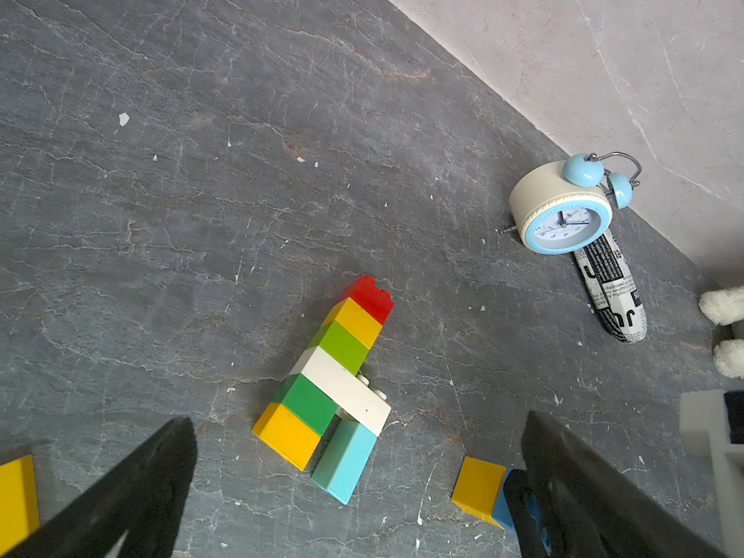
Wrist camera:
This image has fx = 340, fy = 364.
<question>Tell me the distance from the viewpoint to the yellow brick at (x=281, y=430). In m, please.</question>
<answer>0.197m</answer>
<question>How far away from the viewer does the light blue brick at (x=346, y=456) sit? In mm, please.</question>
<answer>207mm</answer>
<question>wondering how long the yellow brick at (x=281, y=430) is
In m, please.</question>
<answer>0.036m</answer>
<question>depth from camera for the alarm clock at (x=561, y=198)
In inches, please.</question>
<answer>12.6in</answer>
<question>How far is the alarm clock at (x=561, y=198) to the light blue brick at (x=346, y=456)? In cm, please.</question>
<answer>27.6cm</answer>
